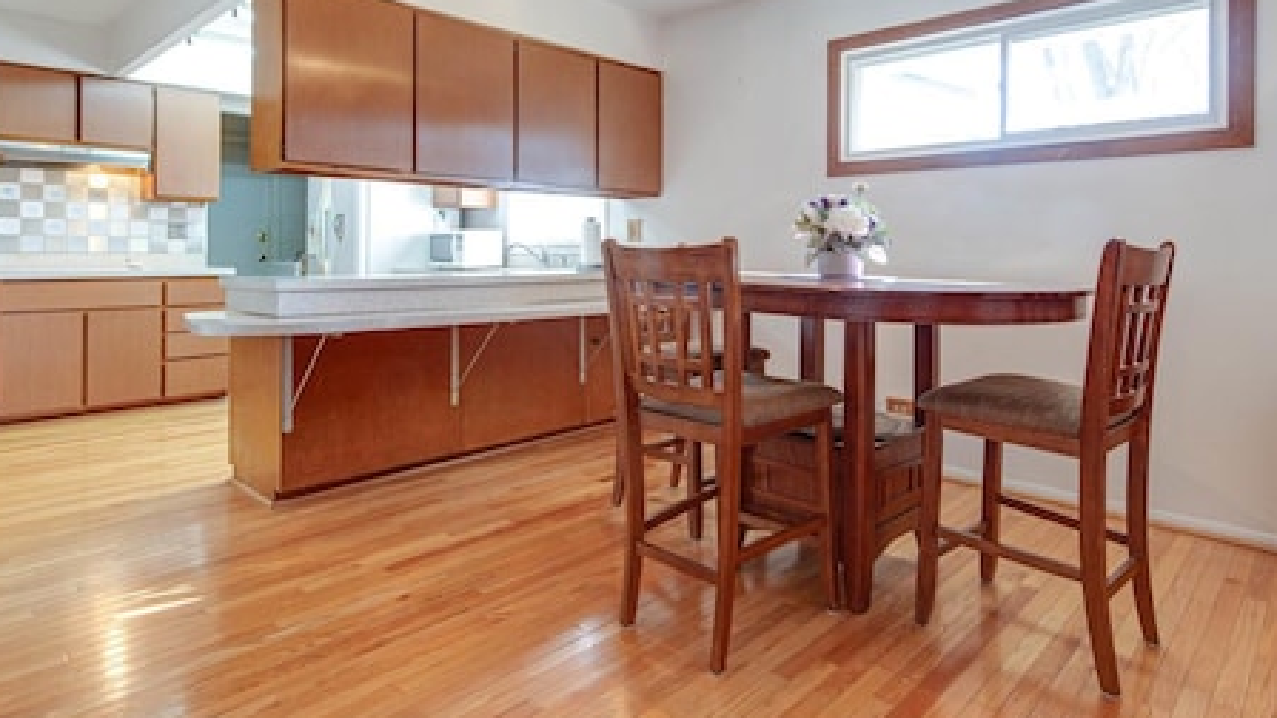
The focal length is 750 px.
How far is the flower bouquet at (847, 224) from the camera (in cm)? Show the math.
Endpoints: (824, 193), (859, 276)
Real size ≈ 29.3 cm
Size in pixels = sqrt((859 - 824)^2 + (276 - 193)^2) = 90 px
Depth = focal length * real size / size in pixels = 750 * 29.3 / 90 = 244.2 cm
